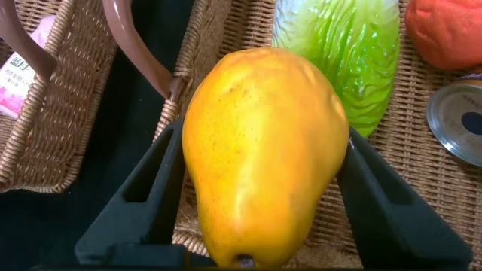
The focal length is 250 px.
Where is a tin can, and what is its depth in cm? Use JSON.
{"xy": [456, 113], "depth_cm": 17.6}
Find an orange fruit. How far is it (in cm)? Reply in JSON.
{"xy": [448, 30], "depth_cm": 16.7}
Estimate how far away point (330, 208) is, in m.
0.20
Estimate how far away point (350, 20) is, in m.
0.15
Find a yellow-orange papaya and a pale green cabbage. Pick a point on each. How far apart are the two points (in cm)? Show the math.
Yellow-orange papaya: at (263, 150), depth ≈ 6.9 cm
Pale green cabbage: at (343, 52), depth ≈ 15.2 cm
Difference in the image plane ≈ 8.1 cm
Depth difference = 15.2 - 6.9 = 8.3 cm
Distance = √(difference in the image plane² + depth difference²) = √(8.1² + 8.3²) = 11.6 cm
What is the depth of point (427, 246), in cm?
6.5
